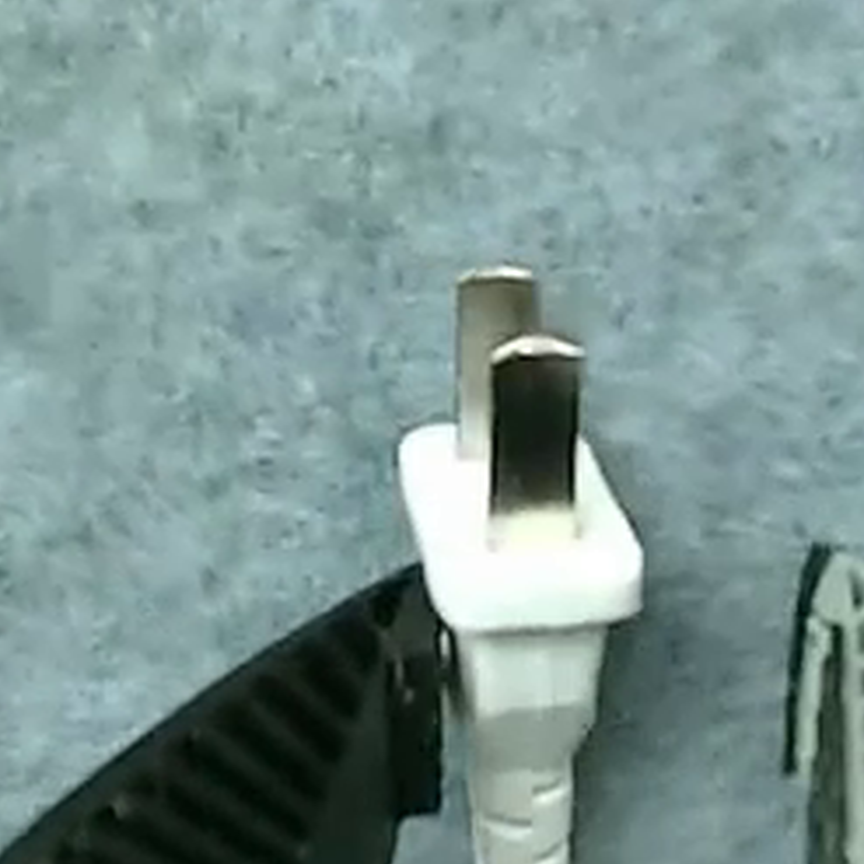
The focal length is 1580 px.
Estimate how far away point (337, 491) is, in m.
0.128
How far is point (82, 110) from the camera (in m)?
0.122
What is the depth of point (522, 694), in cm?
11.3
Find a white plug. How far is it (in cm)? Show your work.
Pixel: (526, 543)
Opposite edges: (439, 609), (642, 570)
Size in pixels = √((642 − 439)² + (609 − 570)²) = 207 px
Real size ≈ 1.4 cm
Distance = focal length × real size ÷ size in pixels = 1580 × 1.4 ÷ 207 = 10.7 cm
